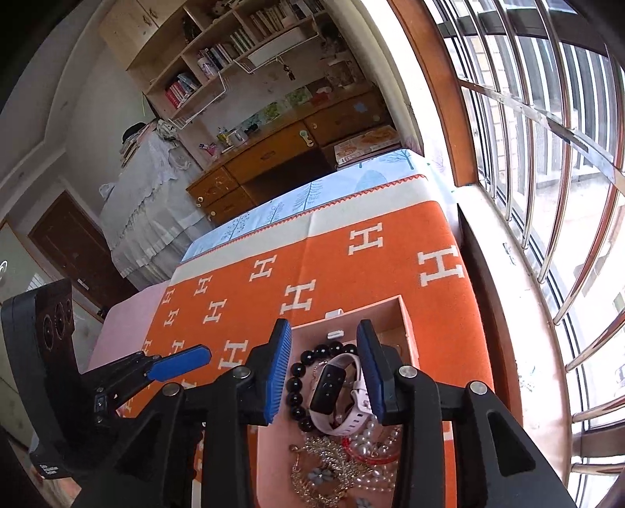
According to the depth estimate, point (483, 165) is 65.7cm from the camera.
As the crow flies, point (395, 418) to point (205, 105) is 162.0cm.
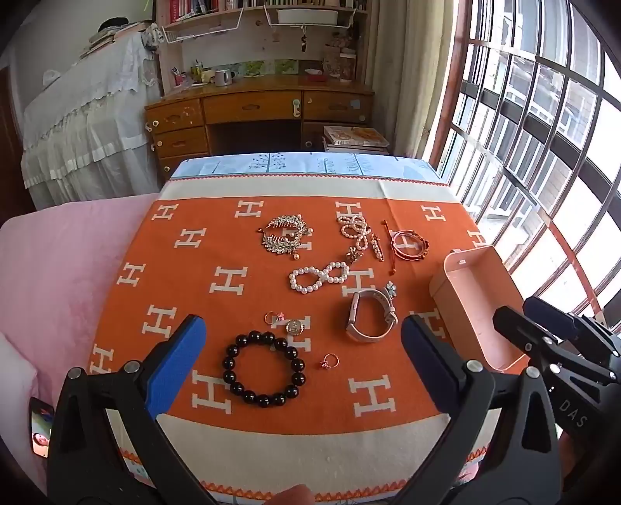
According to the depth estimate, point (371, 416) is 19.4cm from the camera.
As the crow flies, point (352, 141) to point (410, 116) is 26.4cm.
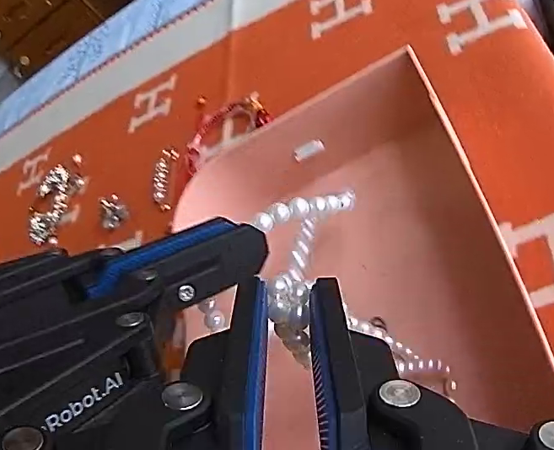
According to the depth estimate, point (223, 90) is 36.6cm from the camera.
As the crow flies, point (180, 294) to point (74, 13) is 134.3cm.
